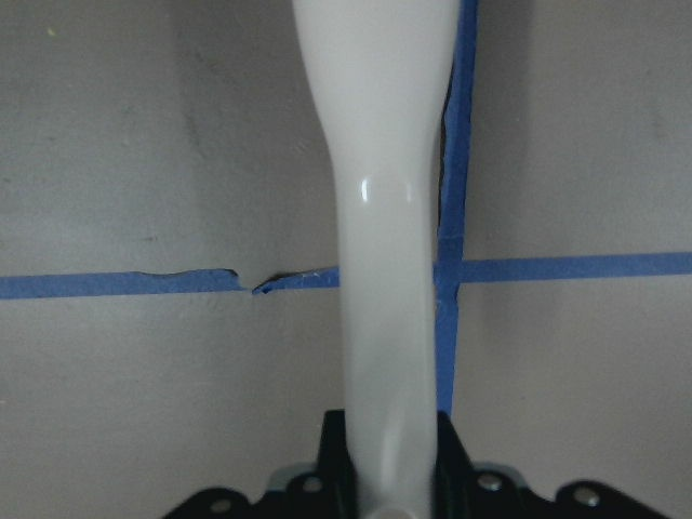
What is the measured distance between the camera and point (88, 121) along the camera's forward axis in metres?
0.174

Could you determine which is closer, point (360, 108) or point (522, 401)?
point (360, 108)

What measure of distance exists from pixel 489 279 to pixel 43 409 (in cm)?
20.4

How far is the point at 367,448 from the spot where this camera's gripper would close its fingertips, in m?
0.043

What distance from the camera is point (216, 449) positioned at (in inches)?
9.33

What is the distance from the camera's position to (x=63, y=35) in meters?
0.162

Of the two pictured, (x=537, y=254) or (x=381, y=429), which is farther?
(x=537, y=254)

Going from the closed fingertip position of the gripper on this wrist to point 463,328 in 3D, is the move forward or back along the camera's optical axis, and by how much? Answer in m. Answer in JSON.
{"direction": "forward", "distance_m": 0.050}

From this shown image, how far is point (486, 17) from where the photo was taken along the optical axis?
0.162m

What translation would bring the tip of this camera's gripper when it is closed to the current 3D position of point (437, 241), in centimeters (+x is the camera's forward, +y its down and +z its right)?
(3.4, -6.5, 2.3)

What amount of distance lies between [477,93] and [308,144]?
6.1 cm

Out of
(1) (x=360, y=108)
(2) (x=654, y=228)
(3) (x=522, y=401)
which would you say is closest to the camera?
(1) (x=360, y=108)

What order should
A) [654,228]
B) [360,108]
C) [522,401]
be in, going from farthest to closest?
[522,401] → [654,228] → [360,108]

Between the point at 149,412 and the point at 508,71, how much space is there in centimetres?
20.4

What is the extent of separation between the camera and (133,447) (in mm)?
235

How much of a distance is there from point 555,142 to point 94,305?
0.619 ft

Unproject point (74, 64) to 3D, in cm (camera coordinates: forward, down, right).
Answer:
(16.6, -6.6, -9.1)

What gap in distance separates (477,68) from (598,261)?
9.1 centimetres

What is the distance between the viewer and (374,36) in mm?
109

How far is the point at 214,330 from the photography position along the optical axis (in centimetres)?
21.0

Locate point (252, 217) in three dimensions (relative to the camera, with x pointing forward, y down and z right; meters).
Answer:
(0.189, -0.016, -0.036)

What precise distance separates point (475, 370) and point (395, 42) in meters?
0.153

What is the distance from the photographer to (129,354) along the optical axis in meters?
0.214

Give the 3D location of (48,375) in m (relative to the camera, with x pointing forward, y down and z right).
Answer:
(0.218, 0.050, -0.130)

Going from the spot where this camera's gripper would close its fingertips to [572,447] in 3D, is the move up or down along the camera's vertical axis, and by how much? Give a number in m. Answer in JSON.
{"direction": "down", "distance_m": 0.031}

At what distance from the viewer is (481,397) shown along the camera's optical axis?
22.6 centimetres

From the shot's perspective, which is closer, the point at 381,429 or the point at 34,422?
the point at 381,429
